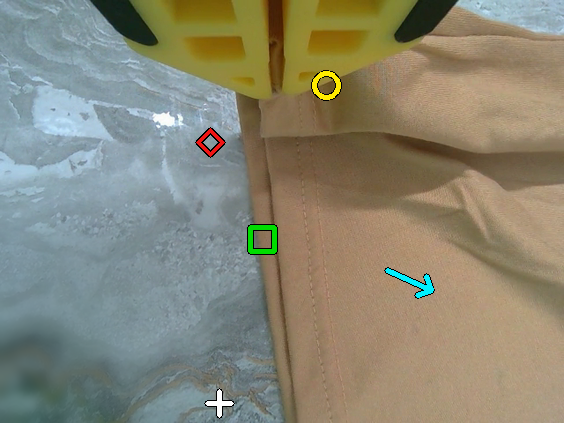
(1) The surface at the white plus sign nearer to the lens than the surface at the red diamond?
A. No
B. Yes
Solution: B. Yes
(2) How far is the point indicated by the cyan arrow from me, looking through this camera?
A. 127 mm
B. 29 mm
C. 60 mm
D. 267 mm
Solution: A. 127 mm
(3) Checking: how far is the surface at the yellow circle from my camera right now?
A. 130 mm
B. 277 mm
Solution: A. 130 mm
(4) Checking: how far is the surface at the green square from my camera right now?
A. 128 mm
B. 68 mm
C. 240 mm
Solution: A. 128 mm
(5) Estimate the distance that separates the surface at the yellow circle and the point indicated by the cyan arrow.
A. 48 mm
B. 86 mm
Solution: B. 86 mm
